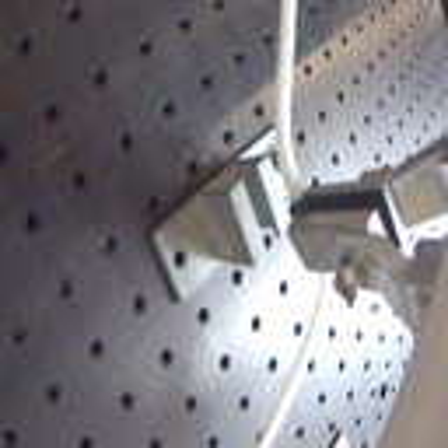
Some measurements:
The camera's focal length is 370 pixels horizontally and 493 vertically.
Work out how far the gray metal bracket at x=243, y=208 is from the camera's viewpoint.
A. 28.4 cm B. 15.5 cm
B. 15.5 cm
